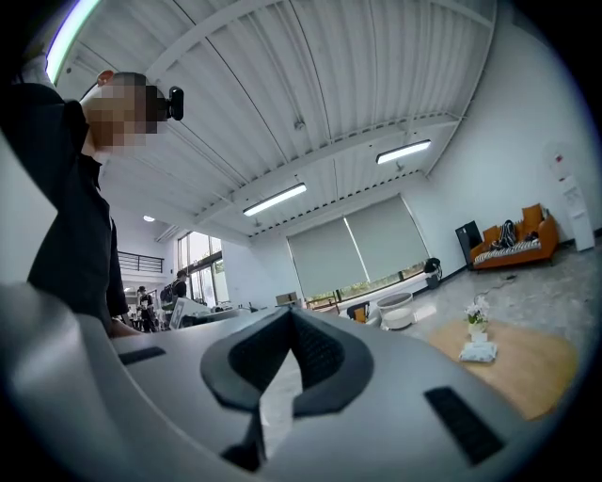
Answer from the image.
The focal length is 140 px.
> Identify whichever of pixel 206,156 and pixel 386,302 lies farther from the camera.
The more distant is pixel 386,302.
> What's the camera's distance to pixel 345,232 (metres)?
Somewhere near 3.89 m.
> How far is pixel 180,223 from where the picture was taken (metres)?
2.30 m or so.
